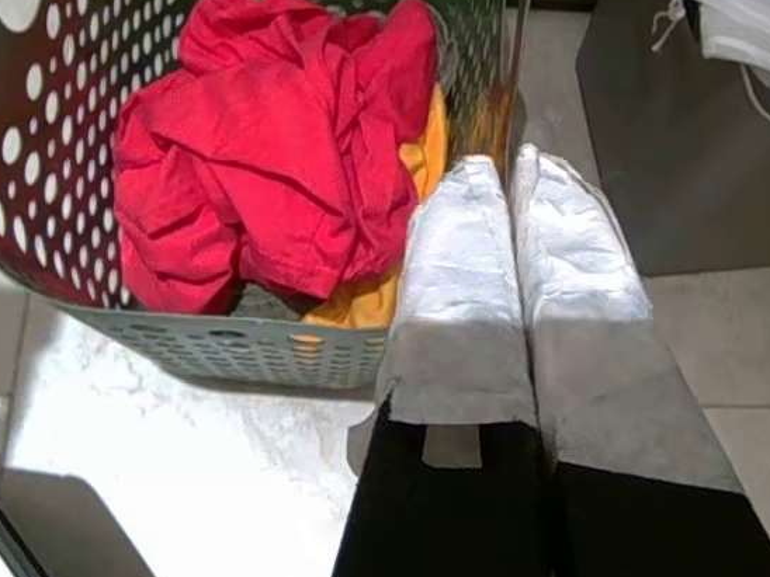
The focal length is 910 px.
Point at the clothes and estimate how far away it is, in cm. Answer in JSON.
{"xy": [276, 145], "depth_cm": 56.7}
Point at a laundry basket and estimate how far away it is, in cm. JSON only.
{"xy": [260, 47], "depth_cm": 65.0}
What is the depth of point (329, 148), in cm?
56.5
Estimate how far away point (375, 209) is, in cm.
57.9
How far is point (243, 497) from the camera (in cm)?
68.4
